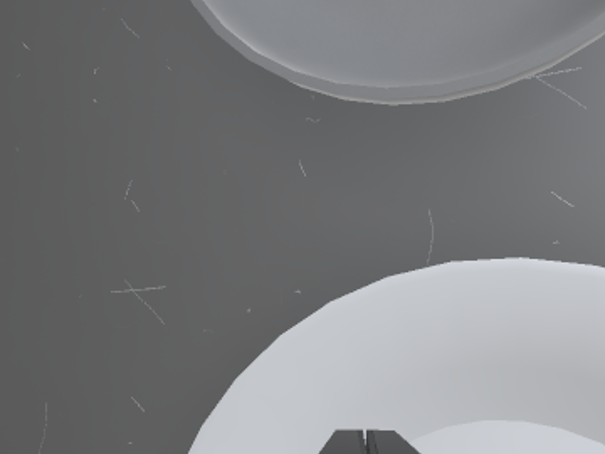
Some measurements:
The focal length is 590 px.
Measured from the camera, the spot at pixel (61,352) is 225 mm away.
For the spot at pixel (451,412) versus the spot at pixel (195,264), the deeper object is the spot at pixel (195,264).
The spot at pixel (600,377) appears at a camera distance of 154 mm.
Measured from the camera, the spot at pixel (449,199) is 183 mm away.
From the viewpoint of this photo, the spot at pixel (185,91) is 221 mm away.
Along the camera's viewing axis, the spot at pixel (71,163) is 235 mm out.
